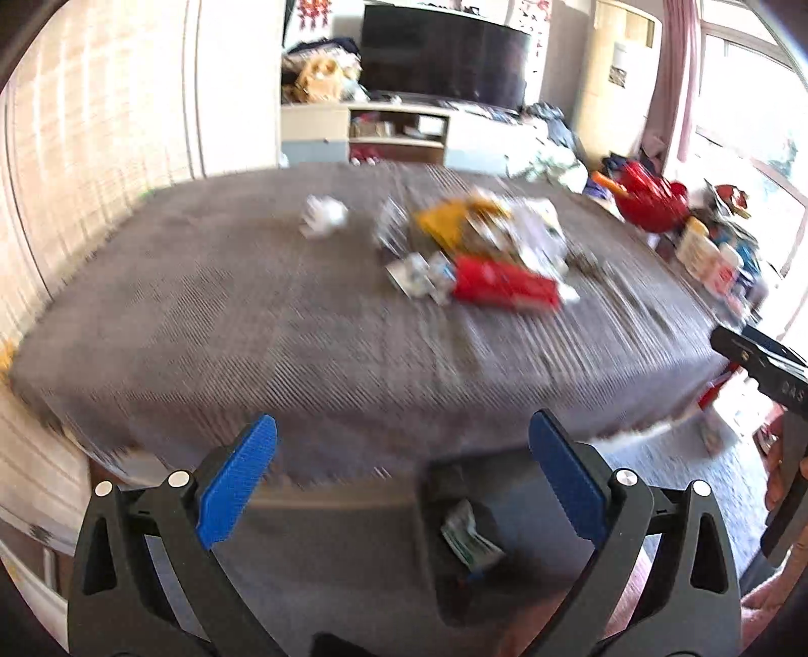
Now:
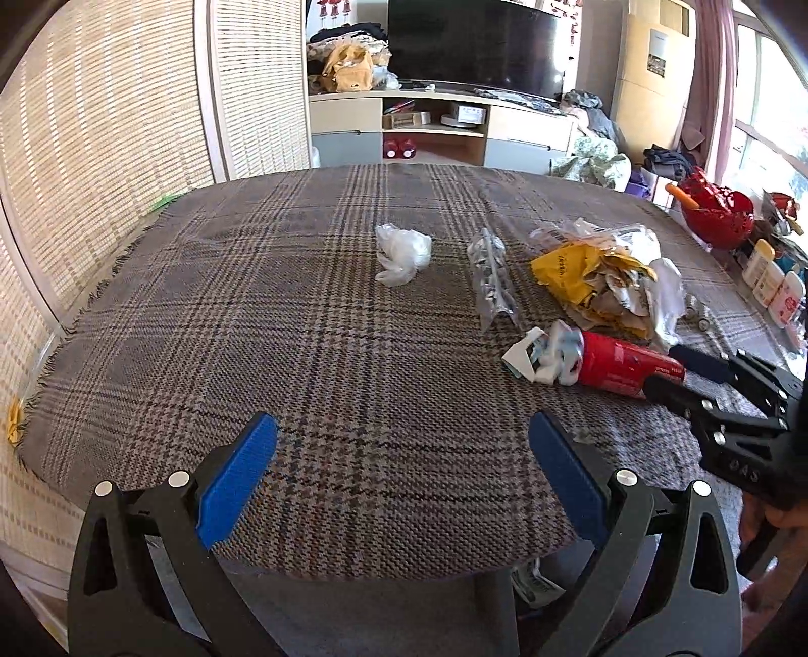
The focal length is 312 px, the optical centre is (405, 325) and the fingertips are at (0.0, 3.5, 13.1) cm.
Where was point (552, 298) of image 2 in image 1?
[439, 246]
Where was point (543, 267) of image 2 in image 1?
[426, 220]
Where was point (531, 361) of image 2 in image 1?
[405, 278]
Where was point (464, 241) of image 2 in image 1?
[379, 213]
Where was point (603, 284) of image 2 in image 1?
[470, 227]
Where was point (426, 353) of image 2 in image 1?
[331, 279]
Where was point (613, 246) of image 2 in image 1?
[479, 199]
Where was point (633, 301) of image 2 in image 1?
[498, 239]
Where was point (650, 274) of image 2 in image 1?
[513, 218]
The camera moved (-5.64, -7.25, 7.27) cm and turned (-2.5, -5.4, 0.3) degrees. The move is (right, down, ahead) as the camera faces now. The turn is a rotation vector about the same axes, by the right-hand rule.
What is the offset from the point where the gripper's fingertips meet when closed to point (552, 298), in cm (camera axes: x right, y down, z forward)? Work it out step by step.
In image 1: (439, 246)
Lens distortion: too large to triangulate
Depth ≈ 23.7 cm
Right of the camera ≈ 12.2 cm
Down from the camera ≈ -2.3 cm
From the fingertips = (right, down, depth) − fingertips = (12.2, -2.3, 23.7) − (0.0, 3.5, 13.1) = (12.2, -5.8, 10.6) cm
Between the fingers? no
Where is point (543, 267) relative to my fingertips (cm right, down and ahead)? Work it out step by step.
In image 1: (426, 220)
Lens distortion: too large to triangulate
Depth ≈ 21.9 cm
Right of the camera ≈ 10.6 cm
Down from the camera ≈ -4.5 cm
From the fingertips = (right, down, depth) − fingertips = (10.6, -4.5, 21.9) − (0.0, 3.5, 13.1) = (10.6, -8.0, 8.8) cm
Between the fingers? no
